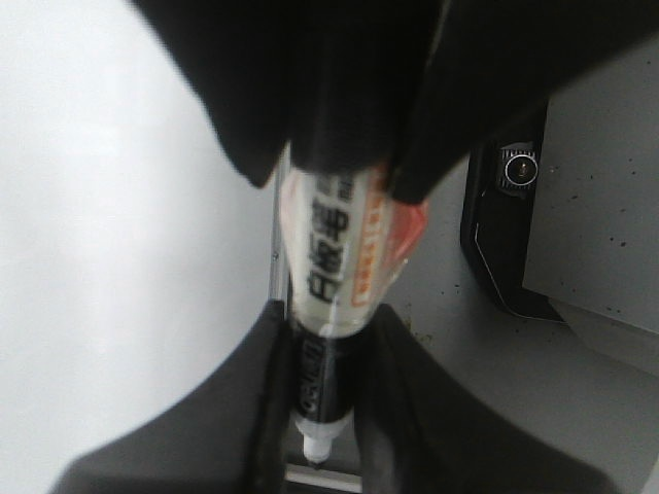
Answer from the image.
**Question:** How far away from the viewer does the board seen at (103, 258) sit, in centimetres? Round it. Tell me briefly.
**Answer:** The board seen at (103, 258) sits 28 cm from the camera.

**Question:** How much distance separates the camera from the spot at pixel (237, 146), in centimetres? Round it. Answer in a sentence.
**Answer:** Along the camera's viewing axis, the spot at pixel (237, 146) is 6 cm out.

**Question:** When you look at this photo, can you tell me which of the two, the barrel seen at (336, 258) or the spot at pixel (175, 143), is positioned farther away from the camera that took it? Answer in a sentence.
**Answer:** Between the barrel seen at (336, 258) and the spot at pixel (175, 143), the one lying at greater depth is the spot at pixel (175, 143).

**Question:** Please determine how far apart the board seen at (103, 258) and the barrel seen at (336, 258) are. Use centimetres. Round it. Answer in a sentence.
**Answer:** Taking depth into account, the board seen at (103, 258) and the barrel seen at (336, 258) are 24 cm apart.

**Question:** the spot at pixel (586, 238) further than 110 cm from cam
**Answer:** No.

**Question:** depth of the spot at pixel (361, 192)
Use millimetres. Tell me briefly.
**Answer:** The depth of the spot at pixel (361, 192) is 74 mm.

